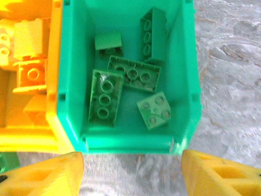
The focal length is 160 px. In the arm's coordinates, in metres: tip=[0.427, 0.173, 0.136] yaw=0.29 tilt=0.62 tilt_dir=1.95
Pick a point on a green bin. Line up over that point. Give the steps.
Green bin: at (130, 143)
Where the gripper would land: (137, 144)
Error right in the picture ≈ -0.007 m
Error up in the picture ≈ 0.001 m
Picture right, in the arm's axes = (cos(yaw), sin(yaw)) = (cos(0.29), sin(0.29)) = (0.958, 0.286)
Picture up, in the arm's axes = (-sin(yaw), cos(yaw)) = (-0.286, 0.958)
Move = error right * picture right + error up * picture up = -0.007 * (0.958, 0.286) + 0.001 * (-0.286, 0.958) = (-0.007, -0.001) m
Goal = tip + move = (0.427, 0.173) + (-0.007, -0.001) = (0.420, 0.172) m
Length of the move = sqrt((-0.007)^2 + (-0.001)^2) = 0.007 m
Lined up to begin with (within 0.02 m)? 0.007 < 0.02, so yes
